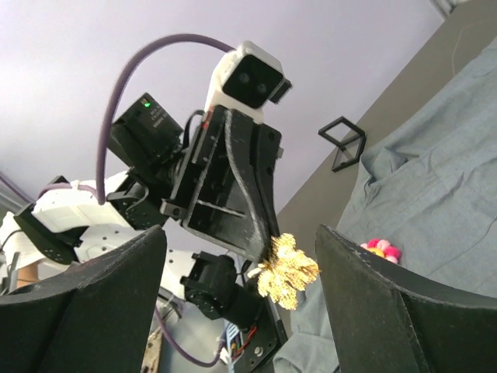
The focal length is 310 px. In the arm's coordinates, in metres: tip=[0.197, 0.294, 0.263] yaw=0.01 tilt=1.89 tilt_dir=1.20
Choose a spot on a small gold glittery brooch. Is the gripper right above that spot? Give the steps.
Small gold glittery brooch: at (285, 275)
Spot straight below the gripper: (294, 272)
Offset right in the image ≈ -0.006 m
Offset up in the image ≈ 0.003 m
Image right, in the arm's axes = (cos(yaw), sin(yaw)) = (cos(0.01), sin(0.01)) = (1.000, 0.010)
Image up, in the arm's axes = (-sin(yaw), cos(yaw)) = (-0.010, 1.000)
Move = offset right × image right + offset up × image up = -0.006 × (1.000, 0.010) + 0.003 × (-0.010, 1.000) = (-0.006, 0.003) m
Target = tip + move = (0.197, 0.294) + (-0.006, 0.003) = (0.191, 0.297) m
Length of the move = √((-0.006)² + 0.003²) = 0.007 m
Lined up (within 0.02 m)? 0.007 < 0.02, so yes
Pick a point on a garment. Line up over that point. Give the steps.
Garment: at (425, 192)
Spot straight below the gripper: (294, 272)
Offset right in the image ≈ 0.104 m
Offset up in the image ≈ 0.239 m
Image right, in the arm's axes = (cos(yaw), sin(yaw)) = (cos(0.01), sin(0.01)) = (1.000, 0.010)
Image up, in the arm's axes = (-sin(yaw), cos(yaw)) = (-0.010, 1.000)
Move = offset right × image right + offset up × image up = 0.104 × (1.000, 0.010) + 0.239 × (-0.010, 1.000) = (0.102, 0.240) m
Target = tip + move = (0.197, 0.294) + (0.102, 0.240) = (0.299, 0.534) m
Length of the move = √(0.102² + 0.240²) = 0.261 m
Lined up to begin with (within 0.02 m)? 0.261 ≥ 0.02, so no
